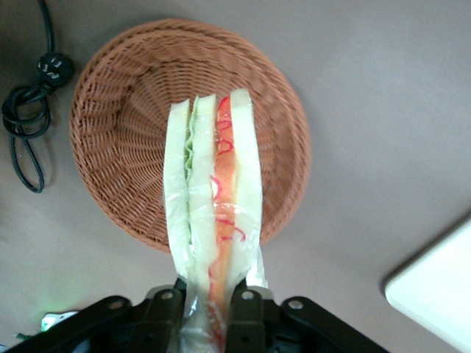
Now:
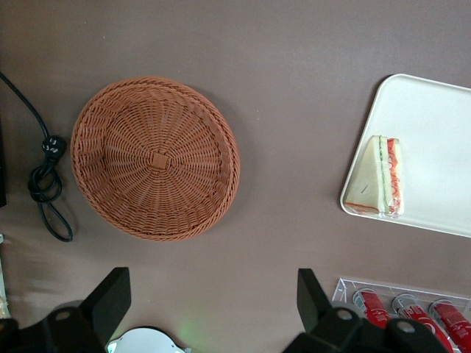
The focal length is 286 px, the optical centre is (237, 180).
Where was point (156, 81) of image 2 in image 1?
[239, 45]
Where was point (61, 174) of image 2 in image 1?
[54, 108]
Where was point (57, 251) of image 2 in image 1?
[17, 196]
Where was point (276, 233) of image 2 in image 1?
[291, 285]
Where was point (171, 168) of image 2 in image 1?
hidden
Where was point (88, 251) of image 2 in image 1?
[56, 212]
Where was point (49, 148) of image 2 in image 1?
[47, 71]
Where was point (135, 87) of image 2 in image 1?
[203, 40]
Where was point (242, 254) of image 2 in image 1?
hidden
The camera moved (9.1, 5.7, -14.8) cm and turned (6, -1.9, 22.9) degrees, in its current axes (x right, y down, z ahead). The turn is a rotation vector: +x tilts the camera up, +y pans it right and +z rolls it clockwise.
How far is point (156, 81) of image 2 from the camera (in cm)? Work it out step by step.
In image 1: (239, 45)
Lens distortion: small
With the camera's turn undone = (239, 45) rotated by (-6, 1.9, -22.9) degrees = (203, 87)
Parallax in x = 203 - 156 = 47 px
Pixels from centre = 203 - 237 = -34 px
Depth = (focal length * move right - pixels from centre * move ahead) / parallax = (286 * 9.1 - (-34) * (-14.8)) / 47 = (2602.6 - 503.2) / 47 = 2099.4 / 47 = 44.7 cm
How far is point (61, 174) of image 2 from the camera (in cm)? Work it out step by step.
In image 1: (54, 108)
Lens distortion: small
With the camera's turn undone = (54, 108) rotated by (-6, 1.9, -22.9) degrees = (61, 212)
Parallax in y = 212 - 174 = 38 px
Pixels from centre = 212 - 180 = 32 px
Depth = (focal length * move down - pixels from centre * move ahead) / parallax = (286 * 5.7 - 32 * (-14.8)) / 38 = (1630.2 - (-473.6)) / 38 = 2103.8 / 38 = 55.4 cm
